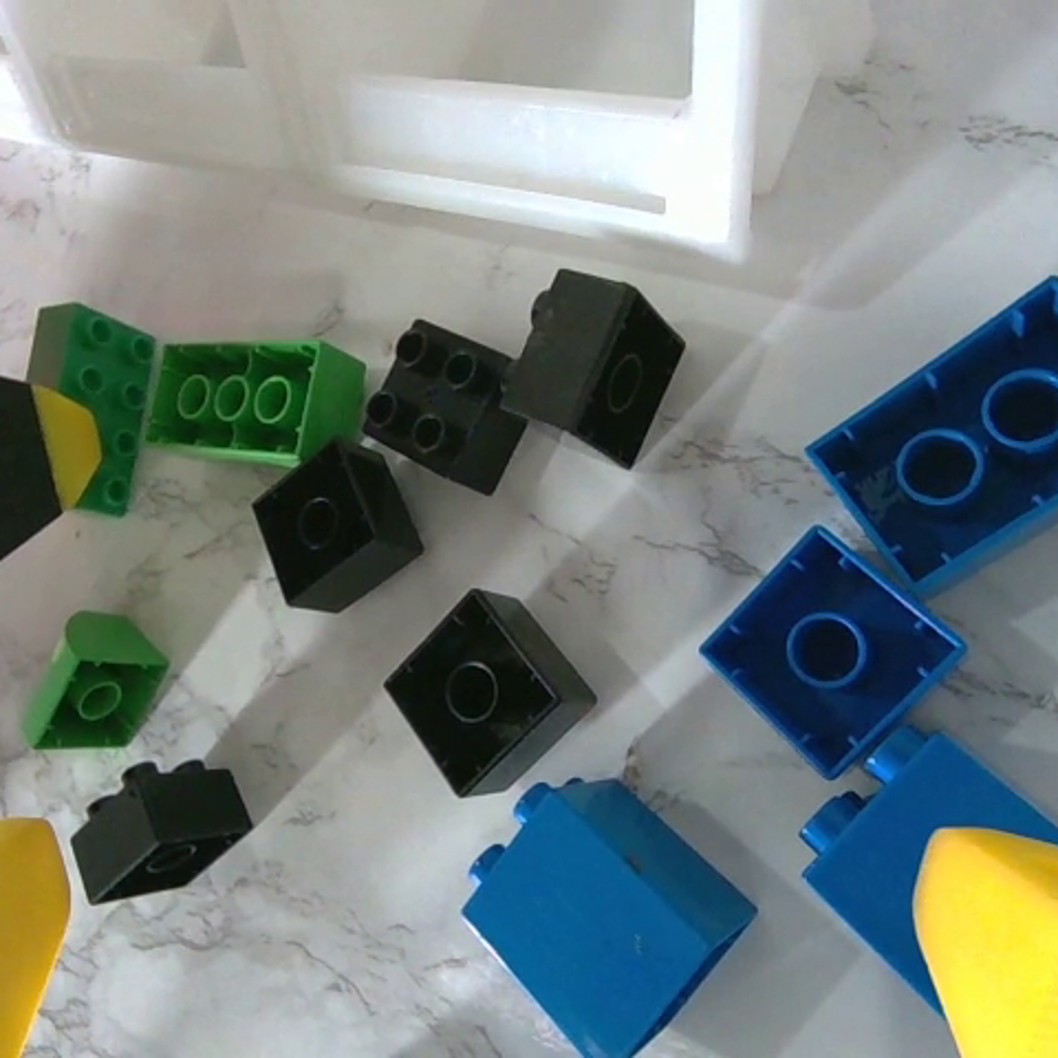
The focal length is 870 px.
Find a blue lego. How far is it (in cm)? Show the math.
Location: (602, 913)
Opposite edges: (516, 840), (688, 998)
Apparent size = √((688 - 516)² + (998 - 840)²) = 234 px
Actual size ≈ 3.9 cm
Distance from the camera = focal length · actual size / apparent size = 870 · 3.9 / 234 = 14.5 cm
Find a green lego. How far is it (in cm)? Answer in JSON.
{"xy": [270, 402], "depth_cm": 23.6}
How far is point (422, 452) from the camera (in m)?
0.20
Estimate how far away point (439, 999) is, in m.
0.20
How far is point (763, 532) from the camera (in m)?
0.18
